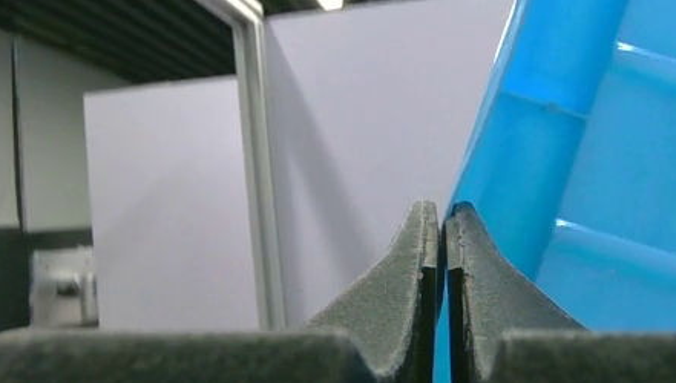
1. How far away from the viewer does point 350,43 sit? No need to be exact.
73 centimeters
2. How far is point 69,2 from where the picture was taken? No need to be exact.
316 centimeters
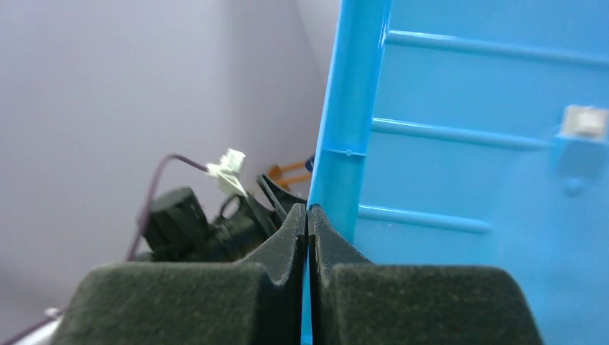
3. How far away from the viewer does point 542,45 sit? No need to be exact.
18 centimeters
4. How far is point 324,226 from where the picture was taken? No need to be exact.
11 centimeters
